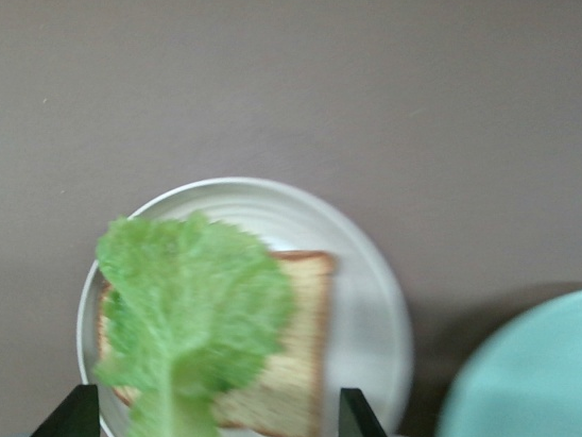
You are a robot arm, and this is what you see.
- Is the beige plate at pixel (369, 357) sitting left or right of the mint green plate at pixel (515, 409) in the photo?
a. right
b. left
- b
- Advancing 5cm: do the gripper fingertips stop short of the beige plate at pixel (369, 357)?
a. Yes
b. No
- a
- Will moving the gripper forward by 4.5cm undershoot the mint green plate at pixel (515, 409) at the fingertips?
a. Yes
b. No
- a
